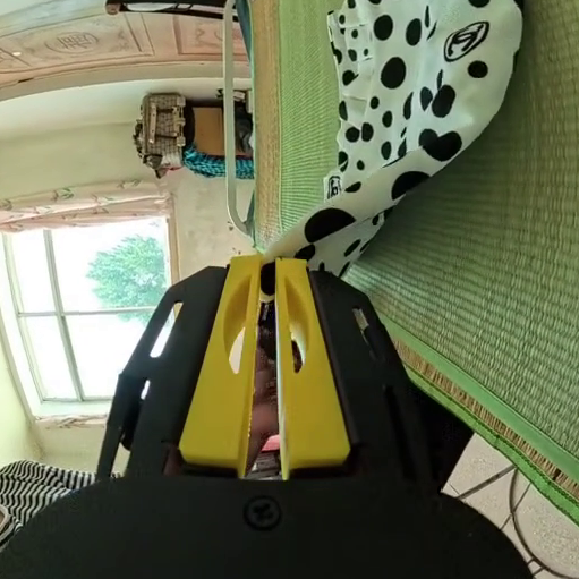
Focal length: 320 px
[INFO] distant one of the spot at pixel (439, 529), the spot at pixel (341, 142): the spot at pixel (341, 142)
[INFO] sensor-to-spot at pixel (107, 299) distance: 3.0 m
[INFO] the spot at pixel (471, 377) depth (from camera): 0.2 m
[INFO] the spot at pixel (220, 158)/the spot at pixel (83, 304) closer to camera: the spot at pixel (220, 158)
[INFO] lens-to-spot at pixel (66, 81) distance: 1.4 m
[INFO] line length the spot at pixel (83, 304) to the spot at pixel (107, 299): 0.3 m
